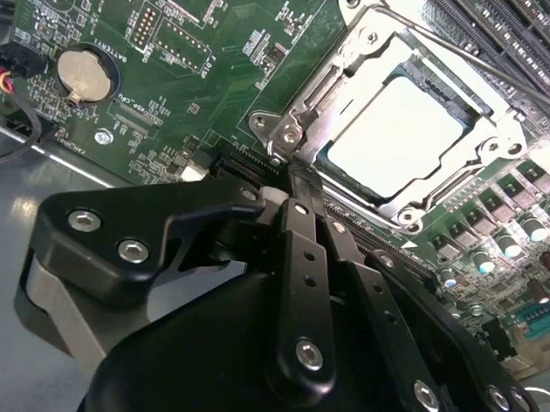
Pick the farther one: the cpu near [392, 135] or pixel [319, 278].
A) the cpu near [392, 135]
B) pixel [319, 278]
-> A)
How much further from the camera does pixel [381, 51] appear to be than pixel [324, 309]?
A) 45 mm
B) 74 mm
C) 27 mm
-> A)
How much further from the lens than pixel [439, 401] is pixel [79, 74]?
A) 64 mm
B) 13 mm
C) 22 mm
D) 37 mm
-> A)
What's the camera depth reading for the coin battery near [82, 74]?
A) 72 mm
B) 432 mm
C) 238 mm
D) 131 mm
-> D)
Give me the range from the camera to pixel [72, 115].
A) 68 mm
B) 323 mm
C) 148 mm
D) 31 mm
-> C)
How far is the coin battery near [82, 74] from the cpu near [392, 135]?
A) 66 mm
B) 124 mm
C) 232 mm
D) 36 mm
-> B)
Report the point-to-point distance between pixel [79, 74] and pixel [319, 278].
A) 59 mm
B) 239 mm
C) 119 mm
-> C)
